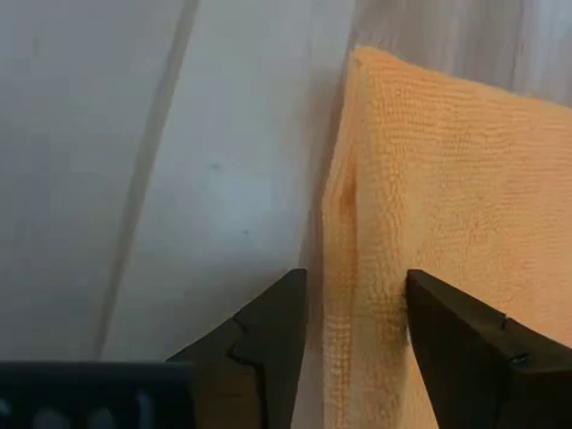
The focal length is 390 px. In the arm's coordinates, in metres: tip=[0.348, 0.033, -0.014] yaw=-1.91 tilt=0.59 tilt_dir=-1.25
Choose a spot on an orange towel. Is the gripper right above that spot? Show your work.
Orange towel: pixel (496, 190)
Where the gripper would land: (356, 282)
Gap right in the image ≈ 0.055 m
Gap up in the image ≈ 0.027 m
Image right, in the arm's axes = (cos(yaw), sin(yaw)) = (cos(-1.91), sin(-1.91)) = (-0.333, -0.943)
Image up, in the arm's axes = (-sin(yaw), cos(yaw)) = (0.943, -0.333)
Move = gap right × image right + gap up × image up = 0.055 × (-0.333, -0.943) + 0.027 × (0.943, -0.333) = (0.007, -0.061) m
Goal = tip + move = (0.348, 0.033) + (0.007, -0.061) = (0.355, -0.028) m
Length of the move = √(0.007² + (-0.061)²) = 0.061 m
Lined up (within 0.02 m)? 0.061 ≥ 0.02, so no
